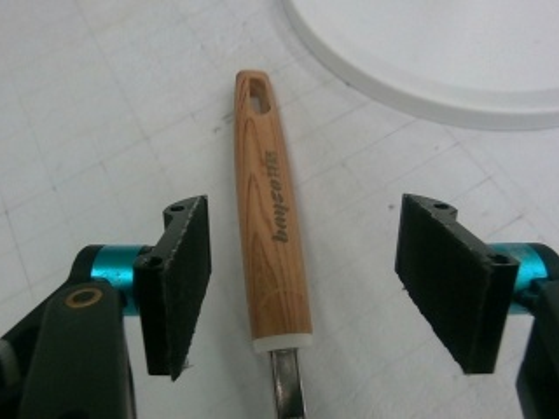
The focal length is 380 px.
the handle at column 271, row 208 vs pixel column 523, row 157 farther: Pixel column 523, row 157.
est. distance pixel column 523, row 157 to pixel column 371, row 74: 7.5 cm.
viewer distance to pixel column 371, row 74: 17.1 cm.
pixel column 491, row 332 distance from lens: 7.2 cm.
